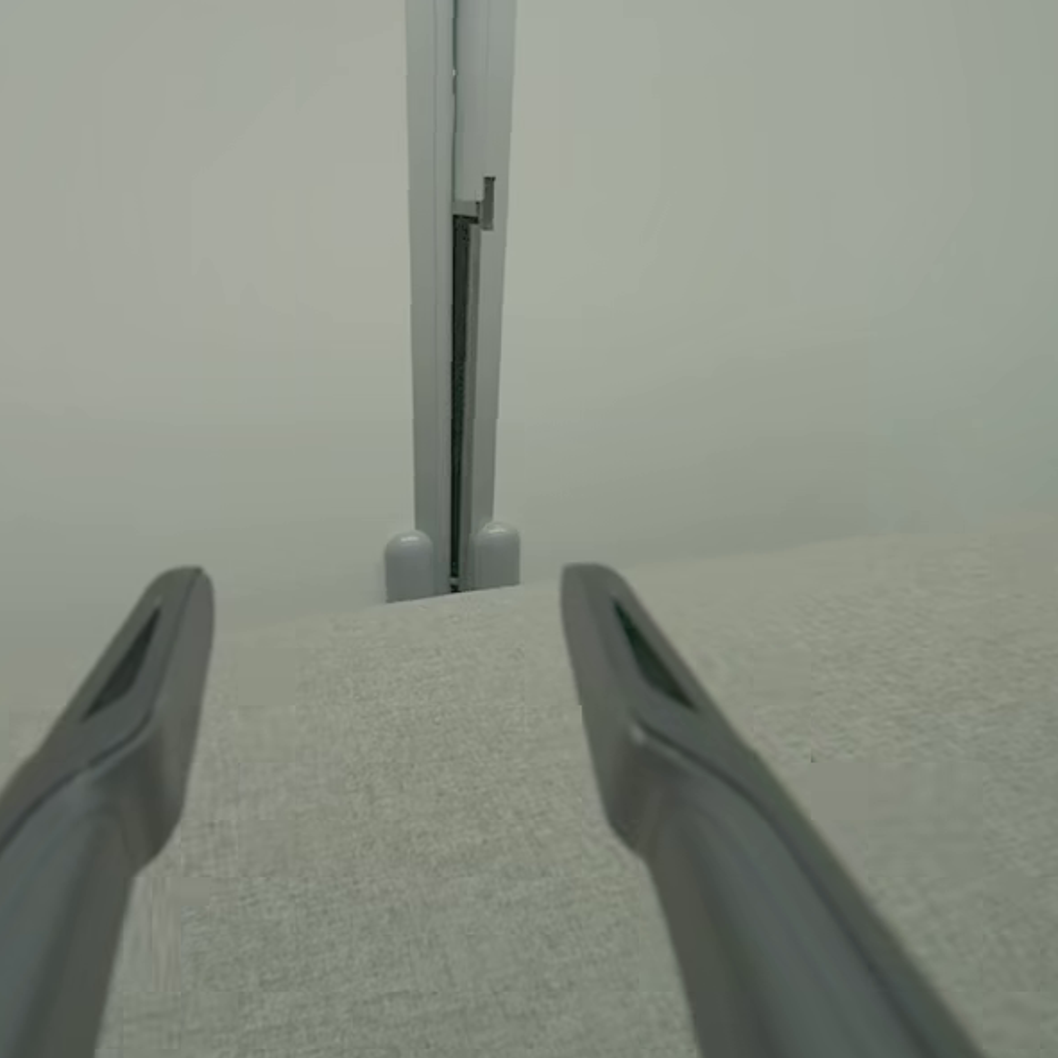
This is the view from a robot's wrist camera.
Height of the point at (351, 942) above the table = 0 mm
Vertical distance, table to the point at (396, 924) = 0 mm
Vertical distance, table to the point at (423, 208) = 146 mm
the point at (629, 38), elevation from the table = 245 mm
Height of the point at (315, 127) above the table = 198 mm
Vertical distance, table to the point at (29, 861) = 127 mm
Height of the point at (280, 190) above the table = 162 mm
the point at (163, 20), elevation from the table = 259 mm
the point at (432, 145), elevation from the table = 185 mm
